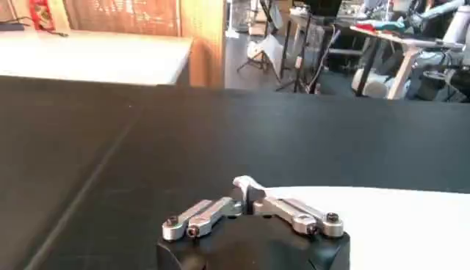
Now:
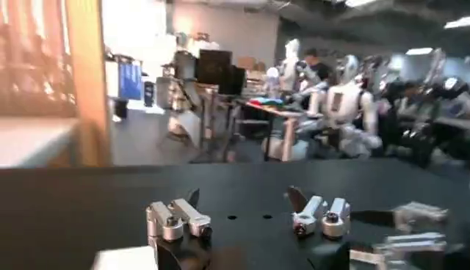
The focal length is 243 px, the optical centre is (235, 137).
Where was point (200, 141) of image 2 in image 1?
[281, 70]
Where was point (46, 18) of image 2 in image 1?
out of view
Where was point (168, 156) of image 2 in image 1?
[249, 83]
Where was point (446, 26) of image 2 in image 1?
out of view
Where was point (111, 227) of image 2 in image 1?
[302, 161]
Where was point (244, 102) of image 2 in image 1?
[347, 26]
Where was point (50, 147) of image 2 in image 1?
[180, 66]
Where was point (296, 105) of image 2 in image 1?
[412, 31]
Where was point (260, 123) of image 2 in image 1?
[350, 54]
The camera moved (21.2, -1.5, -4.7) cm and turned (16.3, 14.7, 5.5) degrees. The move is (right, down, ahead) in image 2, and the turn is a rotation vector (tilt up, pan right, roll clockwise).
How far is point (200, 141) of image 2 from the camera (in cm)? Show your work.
Match in image 1: (281, 70)
Lens distortion: small
Without the rotation = (281, 70) rotated by (-16.3, -14.7, -5.5) degrees = (214, 140)
Parallax in x = 214 − 200 = 14 px
Pixels from centre = 214 − 235 = -21 px
Depth = (focal length × move right − pixels from centre × move ahead) ÷ parallax = (243 × 21.2 − (-21) × (-4.7)) ÷ 14 = (5151.6 − 98.7) ÷ 14 = 5052.9 ÷ 14 = 360.9 cm
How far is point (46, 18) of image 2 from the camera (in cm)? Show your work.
Match in image 1: out of view, so can't triangulate
Estimated depth ≈ 111.3 cm
